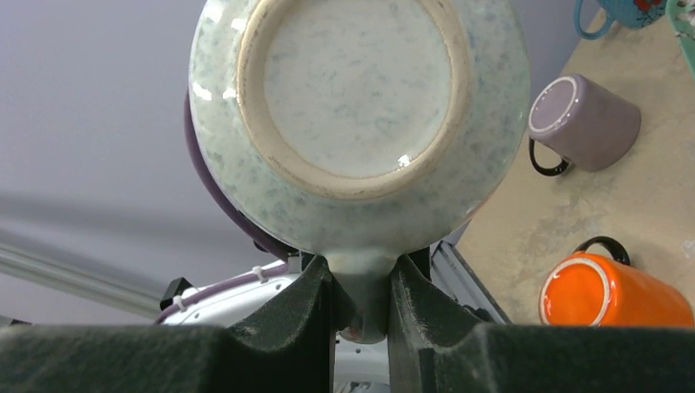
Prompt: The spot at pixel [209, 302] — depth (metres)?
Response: about 0.400 m

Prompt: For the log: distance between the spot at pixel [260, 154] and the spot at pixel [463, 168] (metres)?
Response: about 0.047 m

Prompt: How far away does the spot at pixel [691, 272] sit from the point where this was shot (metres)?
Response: about 0.331 m

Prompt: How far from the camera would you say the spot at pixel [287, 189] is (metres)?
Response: about 0.096 m

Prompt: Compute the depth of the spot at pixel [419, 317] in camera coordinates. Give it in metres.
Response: about 0.081 m

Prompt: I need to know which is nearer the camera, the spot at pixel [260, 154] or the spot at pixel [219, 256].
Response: the spot at pixel [260, 154]

